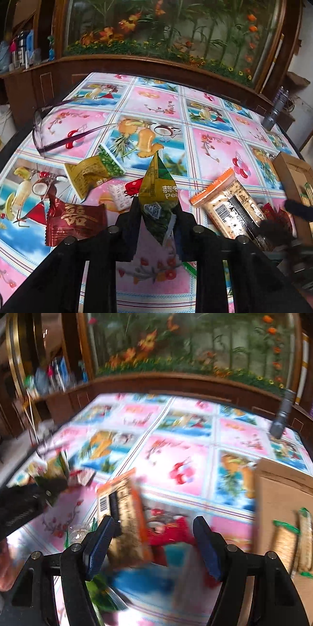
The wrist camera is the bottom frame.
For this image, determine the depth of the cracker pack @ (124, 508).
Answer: 15.7 cm
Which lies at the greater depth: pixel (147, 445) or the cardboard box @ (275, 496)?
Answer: pixel (147, 445)
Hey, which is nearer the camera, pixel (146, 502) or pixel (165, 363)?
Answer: pixel (146, 502)
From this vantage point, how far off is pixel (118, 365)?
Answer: 102.4 cm
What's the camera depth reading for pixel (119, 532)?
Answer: 14.1 cm
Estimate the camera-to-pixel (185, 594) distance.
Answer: 11.3 cm
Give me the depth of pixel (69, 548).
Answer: 6.5 cm
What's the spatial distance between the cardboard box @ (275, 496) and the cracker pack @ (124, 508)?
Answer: 24.1 cm
